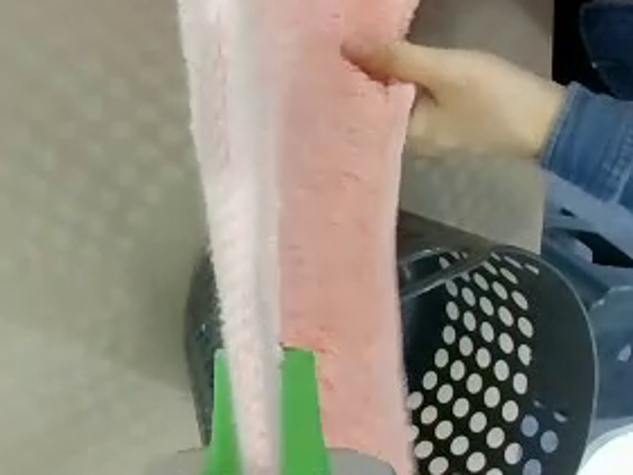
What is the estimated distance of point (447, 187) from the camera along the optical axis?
632 millimetres

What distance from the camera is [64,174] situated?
1.724 feet

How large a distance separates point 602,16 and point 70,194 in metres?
0.40

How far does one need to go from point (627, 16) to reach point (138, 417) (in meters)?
0.47

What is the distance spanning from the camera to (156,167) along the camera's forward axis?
54.7cm

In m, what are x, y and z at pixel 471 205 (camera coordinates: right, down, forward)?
(0.125, -0.025, 0.647)

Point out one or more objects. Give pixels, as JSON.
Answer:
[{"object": "towel", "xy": [266, 91]}]

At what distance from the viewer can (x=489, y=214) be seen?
0.66 m

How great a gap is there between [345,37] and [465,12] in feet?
0.47

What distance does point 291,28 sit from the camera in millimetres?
474

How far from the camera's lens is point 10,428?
1.865 feet

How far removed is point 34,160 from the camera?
20.30 inches

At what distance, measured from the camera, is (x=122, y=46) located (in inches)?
20.20

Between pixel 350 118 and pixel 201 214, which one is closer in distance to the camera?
pixel 350 118

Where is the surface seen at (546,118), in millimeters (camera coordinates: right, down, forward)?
(140, -71, 479)

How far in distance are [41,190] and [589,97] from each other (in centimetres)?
35.8
